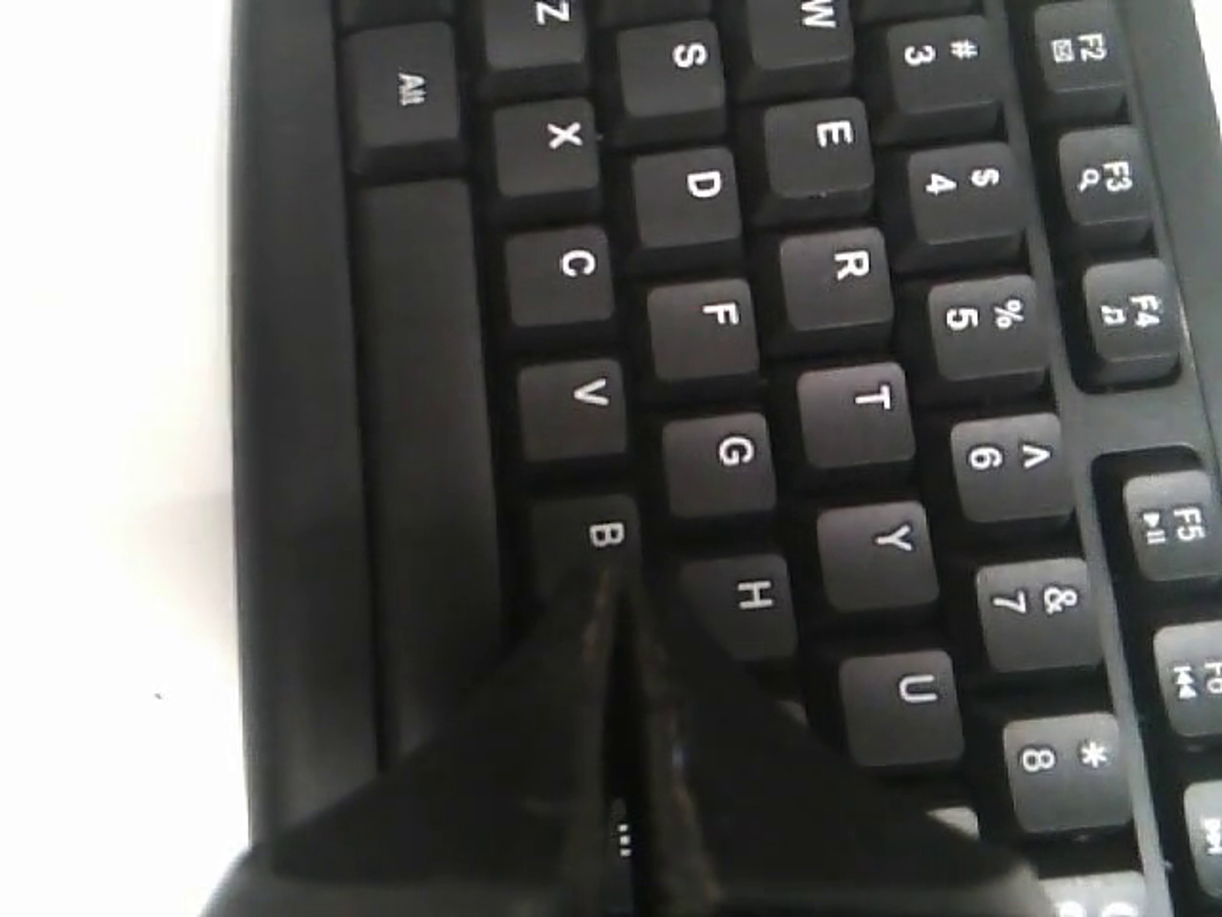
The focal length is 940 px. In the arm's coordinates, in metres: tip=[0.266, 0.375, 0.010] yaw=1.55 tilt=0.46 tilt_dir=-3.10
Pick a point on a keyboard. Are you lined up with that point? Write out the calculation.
Keyboard: pixel (804, 310)
Where the gripper would land: (621, 683)
Error right in the picture: about 0.025 m
Error up in the picture: about 0.050 m
Picture right, in the arm's axes = (cos(yaw), sin(yaw)) = (cos(1.55), sin(1.55)) = (0.021, 1.000)
Picture up, in the arm's axes = (-sin(yaw), cos(yaw)) = (-1.000, 0.021)
Move = error right * picture right + error up * picture up = 0.025 * (0.021, 1.000) + 0.050 * (-1.000, 0.021) = (-0.049, 0.026) m
Target = tip + move = (0.266, 0.375) + (-0.049, 0.026) = (0.217, 0.401) m
Length of the move = sqrt((-0.049)^2 + 0.026^2) = 0.055 m
Lined up (within 0.02 m)? 0.055 >= 0.02, so no
